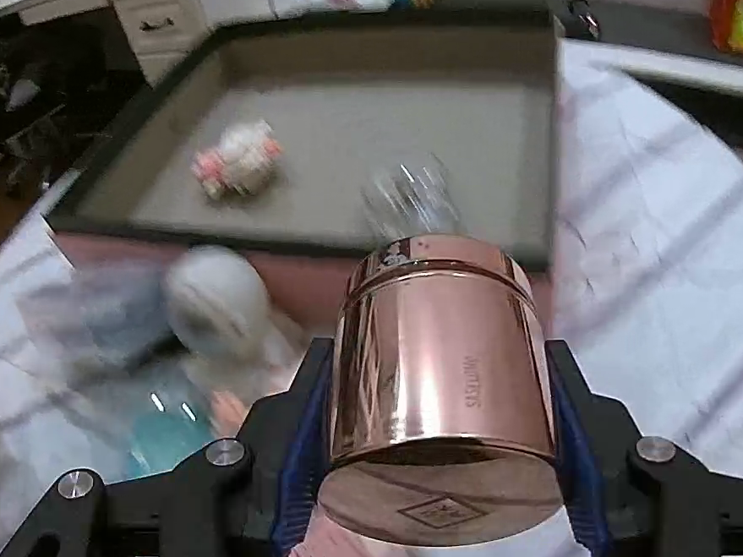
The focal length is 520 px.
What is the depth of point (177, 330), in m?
0.196
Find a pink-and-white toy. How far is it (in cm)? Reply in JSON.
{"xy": [239, 161], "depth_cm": 29.3}
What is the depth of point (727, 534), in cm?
6.0
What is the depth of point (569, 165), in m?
0.300
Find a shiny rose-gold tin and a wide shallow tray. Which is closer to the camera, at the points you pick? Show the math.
Shiny rose-gold tin: at (446, 363), depth ~ 8.6 cm
Wide shallow tray: at (294, 241), depth ~ 20.2 cm
Compare the depths: 8.6 < 20.2
Closer: shiny rose-gold tin
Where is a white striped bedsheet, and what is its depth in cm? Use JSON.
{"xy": [658, 321], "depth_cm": 21.9}
